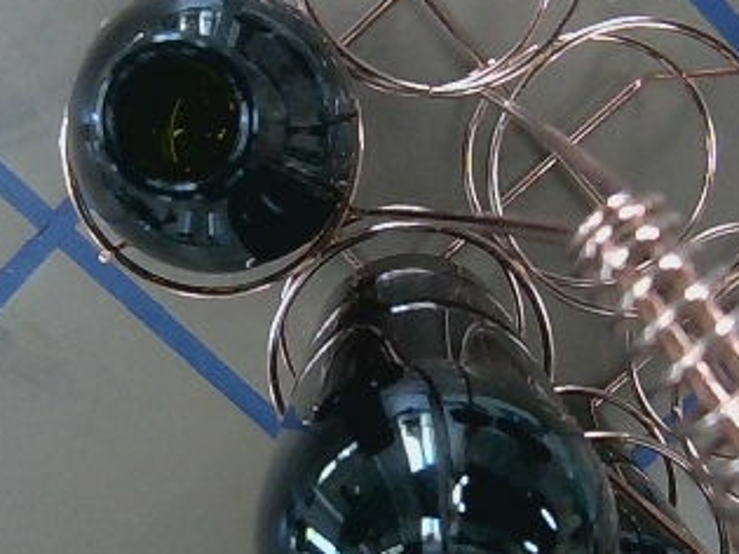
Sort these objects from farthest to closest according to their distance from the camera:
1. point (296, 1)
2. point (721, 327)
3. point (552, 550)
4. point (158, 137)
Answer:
point (296, 1) → point (158, 137) → point (552, 550) → point (721, 327)

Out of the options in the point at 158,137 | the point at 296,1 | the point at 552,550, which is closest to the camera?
the point at 552,550

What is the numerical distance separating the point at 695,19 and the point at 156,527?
0.972 feet

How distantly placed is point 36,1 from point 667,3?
24.0 centimetres

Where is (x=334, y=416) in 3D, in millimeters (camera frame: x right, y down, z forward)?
(-7, 27, 212)

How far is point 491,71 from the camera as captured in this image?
392mm

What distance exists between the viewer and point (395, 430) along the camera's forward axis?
19.8 centimetres

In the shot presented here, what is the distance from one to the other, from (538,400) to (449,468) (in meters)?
0.031

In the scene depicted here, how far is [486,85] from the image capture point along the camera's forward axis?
0.405 metres

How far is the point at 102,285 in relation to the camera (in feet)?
1.428

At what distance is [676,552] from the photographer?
288 millimetres

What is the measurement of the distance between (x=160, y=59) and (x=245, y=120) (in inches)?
0.94

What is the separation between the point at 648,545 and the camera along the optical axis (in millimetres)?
288

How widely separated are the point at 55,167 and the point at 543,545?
11.76 inches

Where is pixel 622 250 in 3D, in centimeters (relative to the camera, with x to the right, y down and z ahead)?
(2.9, -0.3, 12.4)

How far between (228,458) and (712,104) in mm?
240

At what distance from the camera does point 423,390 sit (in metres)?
0.207

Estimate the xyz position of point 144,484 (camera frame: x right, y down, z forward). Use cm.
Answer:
(-9.3, 8.6, 44.8)

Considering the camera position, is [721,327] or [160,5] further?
[160,5]

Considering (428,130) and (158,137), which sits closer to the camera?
(158,137)

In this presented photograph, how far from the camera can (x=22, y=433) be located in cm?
44.3

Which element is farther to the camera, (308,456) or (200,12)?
(200,12)

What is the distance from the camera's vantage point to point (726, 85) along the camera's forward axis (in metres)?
0.429
